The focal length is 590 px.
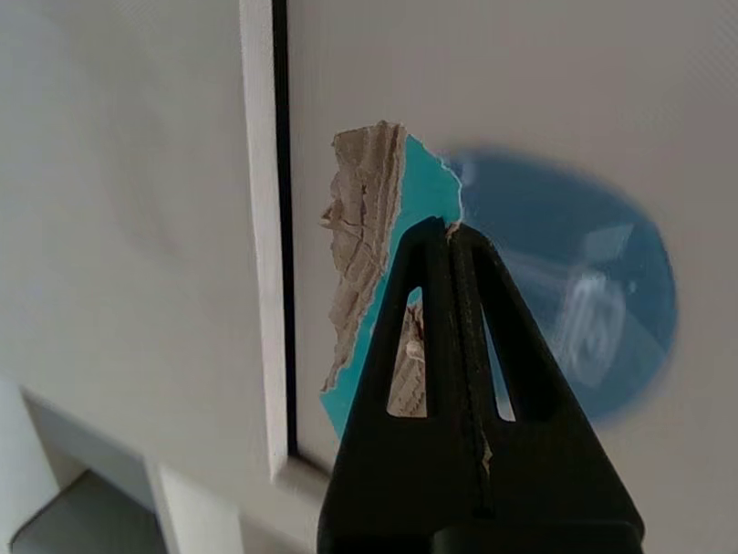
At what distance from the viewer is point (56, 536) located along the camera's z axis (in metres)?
0.859

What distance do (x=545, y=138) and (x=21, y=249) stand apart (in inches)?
11.75

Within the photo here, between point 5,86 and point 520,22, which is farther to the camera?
point 5,86

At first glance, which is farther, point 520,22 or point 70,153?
point 70,153

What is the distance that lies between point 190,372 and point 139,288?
5.2 centimetres

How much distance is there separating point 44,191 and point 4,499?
2.273ft

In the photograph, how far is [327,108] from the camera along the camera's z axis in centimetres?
20.4

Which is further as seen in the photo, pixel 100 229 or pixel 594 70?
pixel 100 229

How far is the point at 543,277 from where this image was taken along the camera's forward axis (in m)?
0.191

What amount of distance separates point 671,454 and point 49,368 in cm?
38.0

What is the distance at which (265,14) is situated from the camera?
190mm

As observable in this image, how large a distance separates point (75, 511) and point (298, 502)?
71.1 centimetres

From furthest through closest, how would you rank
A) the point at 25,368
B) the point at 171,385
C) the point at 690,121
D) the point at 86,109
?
the point at 25,368 > the point at 171,385 > the point at 86,109 > the point at 690,121

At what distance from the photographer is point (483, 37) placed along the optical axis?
16.2 centimetres

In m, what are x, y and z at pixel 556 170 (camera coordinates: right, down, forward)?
(0.054, -0.031, 0.170)

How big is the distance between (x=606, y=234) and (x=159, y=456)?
32.9 cm

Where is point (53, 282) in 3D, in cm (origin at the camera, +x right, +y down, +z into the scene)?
(-17.7, 0.3, 34.0)

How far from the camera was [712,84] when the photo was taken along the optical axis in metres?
0.138

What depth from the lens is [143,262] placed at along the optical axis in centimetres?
28.4

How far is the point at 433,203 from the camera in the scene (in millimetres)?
143

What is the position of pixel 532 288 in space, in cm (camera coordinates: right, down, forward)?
(5.4, 0.4, 19.5)

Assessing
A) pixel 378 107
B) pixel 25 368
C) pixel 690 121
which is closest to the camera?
pixel 690 121

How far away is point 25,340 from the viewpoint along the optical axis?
1.320ft
